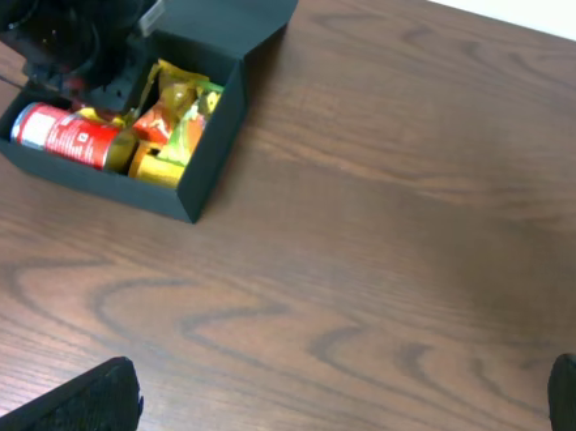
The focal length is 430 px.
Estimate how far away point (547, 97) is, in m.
0.615
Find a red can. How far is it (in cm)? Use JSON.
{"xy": [51, 129], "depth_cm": 42.6}
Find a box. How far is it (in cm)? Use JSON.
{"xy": [226, 26], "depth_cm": 59.7}
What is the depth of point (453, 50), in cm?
63.0
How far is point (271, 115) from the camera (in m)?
0.548
